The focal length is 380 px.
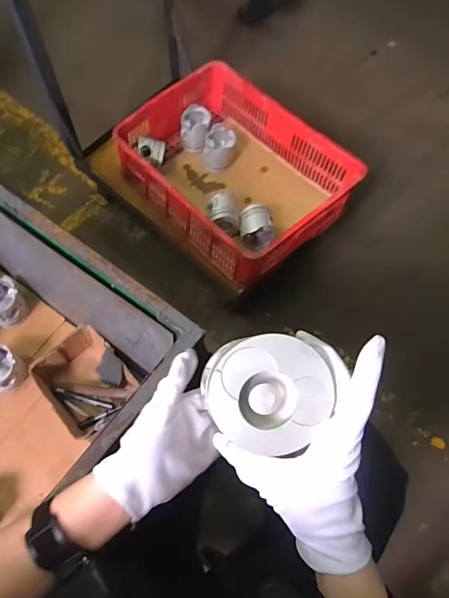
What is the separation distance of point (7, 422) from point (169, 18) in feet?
4.249

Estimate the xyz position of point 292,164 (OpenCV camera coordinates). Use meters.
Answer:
(0.177, -0.368, 1.327)

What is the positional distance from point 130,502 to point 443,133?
6.001 ft

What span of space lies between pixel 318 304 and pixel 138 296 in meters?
0.866

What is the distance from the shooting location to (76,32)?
6.931 feet

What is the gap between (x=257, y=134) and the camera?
4.461ft

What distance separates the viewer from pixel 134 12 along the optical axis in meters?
2.083

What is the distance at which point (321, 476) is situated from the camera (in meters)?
0.278

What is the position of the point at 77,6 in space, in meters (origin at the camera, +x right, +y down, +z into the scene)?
(-0.729, -1.316, 2.055)

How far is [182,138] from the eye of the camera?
135.1cm

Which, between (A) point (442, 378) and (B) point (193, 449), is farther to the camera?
(A) point (442, 378)

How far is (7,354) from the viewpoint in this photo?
769 mm

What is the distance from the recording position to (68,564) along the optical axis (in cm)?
26.2

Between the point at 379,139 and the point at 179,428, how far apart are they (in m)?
1.735

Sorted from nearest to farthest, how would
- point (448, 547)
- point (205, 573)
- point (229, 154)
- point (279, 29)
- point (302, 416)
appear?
point (302, 416) → point (205, 573) → point (448, 547) → point (229, 154) → point (279, 29)

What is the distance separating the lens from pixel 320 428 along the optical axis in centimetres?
28.4

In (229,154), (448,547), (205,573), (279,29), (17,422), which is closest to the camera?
(205,573)

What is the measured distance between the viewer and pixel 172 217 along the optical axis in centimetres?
122.0

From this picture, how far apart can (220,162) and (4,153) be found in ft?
2.829

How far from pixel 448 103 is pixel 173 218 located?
1.279 metres

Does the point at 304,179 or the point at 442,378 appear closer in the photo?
the point at 442,378

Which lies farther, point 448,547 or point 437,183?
point 437,183

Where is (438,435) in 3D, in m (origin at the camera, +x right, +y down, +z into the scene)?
(0.602, 0.417, 1.170)
